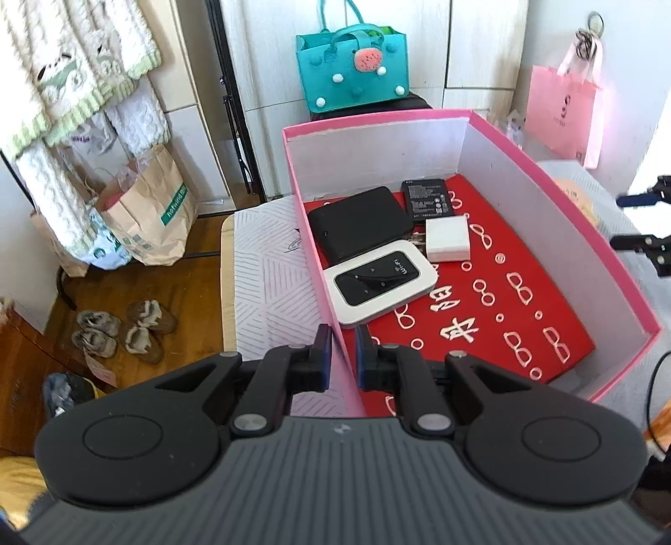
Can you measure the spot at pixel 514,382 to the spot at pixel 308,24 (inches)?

The direct distance between the spot at pixel 514,382 and the spot at pixel 308,24 works out to 39.0in.

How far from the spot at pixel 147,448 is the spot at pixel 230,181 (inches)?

Taking depth into account, the spot at pixel 230,181 and the spot at pixel 147,448 are 52.6in apart.

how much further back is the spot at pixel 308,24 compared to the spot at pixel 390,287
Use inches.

Depth-wise, the spot at pixel 308,24 exceeds the spot at pixel 390,287 by 18.6in.

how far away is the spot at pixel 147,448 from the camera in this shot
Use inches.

The estimated depth of the spot at pixel 147,448 from the camera is 1.8in.

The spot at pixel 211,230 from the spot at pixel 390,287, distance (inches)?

Straight-line distance, the spot at pixel 211,230 to the spot at pixel 390,287: 47.5in.

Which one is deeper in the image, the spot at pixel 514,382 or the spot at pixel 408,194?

For the spot at pixel 408,194 versus the spot at pixel 514,382, the deeper object is the spot at pixel 408,194.

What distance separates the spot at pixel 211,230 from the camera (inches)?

The spot at pixel 211,230 lies at roughly 50.8in from the camera.

